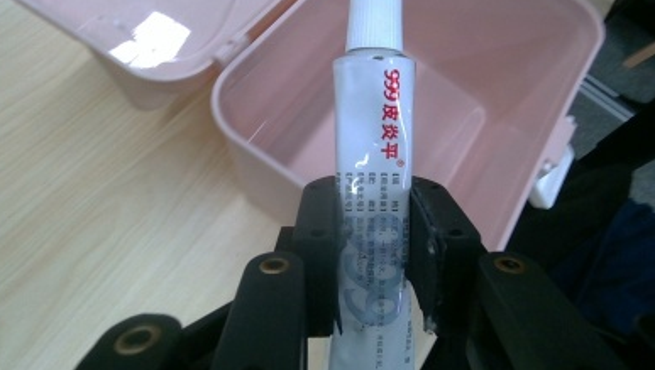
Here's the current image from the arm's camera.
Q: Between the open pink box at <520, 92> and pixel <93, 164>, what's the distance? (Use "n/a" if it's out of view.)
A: 337 millimetres
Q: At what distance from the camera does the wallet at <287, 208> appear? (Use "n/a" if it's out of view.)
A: n/a
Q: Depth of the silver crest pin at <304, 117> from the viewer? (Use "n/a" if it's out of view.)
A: n/a
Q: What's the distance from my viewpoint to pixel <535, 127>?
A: 229 millimetres
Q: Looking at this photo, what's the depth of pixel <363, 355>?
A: 95 millimetres
